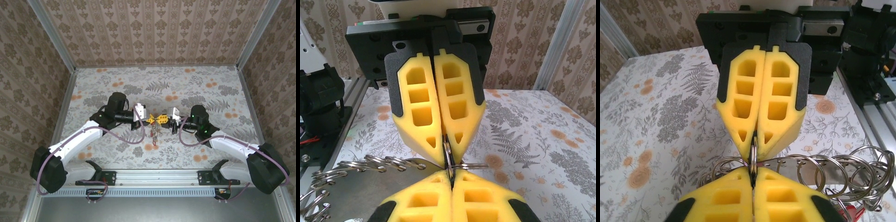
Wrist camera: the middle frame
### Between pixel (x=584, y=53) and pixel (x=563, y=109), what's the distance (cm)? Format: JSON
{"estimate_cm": 21.6}

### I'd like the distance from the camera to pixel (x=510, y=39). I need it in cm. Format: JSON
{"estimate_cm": 69.7}

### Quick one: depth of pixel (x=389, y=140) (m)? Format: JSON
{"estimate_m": 0.411}

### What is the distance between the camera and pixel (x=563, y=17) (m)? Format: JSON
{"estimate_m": 0.674}

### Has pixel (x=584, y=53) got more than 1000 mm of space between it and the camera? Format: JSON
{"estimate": false}

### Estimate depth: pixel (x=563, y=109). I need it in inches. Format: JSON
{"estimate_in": 24.7}

